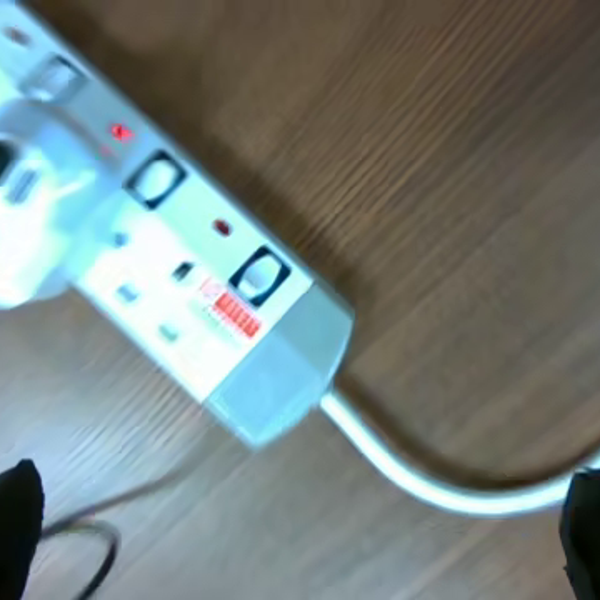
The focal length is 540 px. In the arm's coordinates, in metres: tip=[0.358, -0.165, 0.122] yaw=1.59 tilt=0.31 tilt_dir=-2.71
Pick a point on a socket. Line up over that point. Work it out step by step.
Socket: pixel (135, 234)
Spot straight below the gripper: (343, 340)
Error right in the image ≈ -0.082 m
Error up in the image ≈ 0.042 m
Image right, in the arm's axes = (cos(yaw), sin(yaw)) = (cos(1.59), sin(1.59)) = (-0.019, 1.000)
Image up, in the arm's axes = (-sin(yaw), cos(yaw)) = (-1.000, -0.019)
Move = error right × image right + error up × image up = -0.082 × (-0.019, 1.000) + 0.042 × (-1.000, -0.019) = (-0.040, -0.083) m
New position = tip + move = (0.358, -0.165) + (-0.040, -0.083) = (0.318, -0.248) m
Distance to move = √((-0.040)² + (-0.083)²) = 0.092 m
Lined up before the move (within 0.02 m)? 0.092 ≥ 0.02, so no
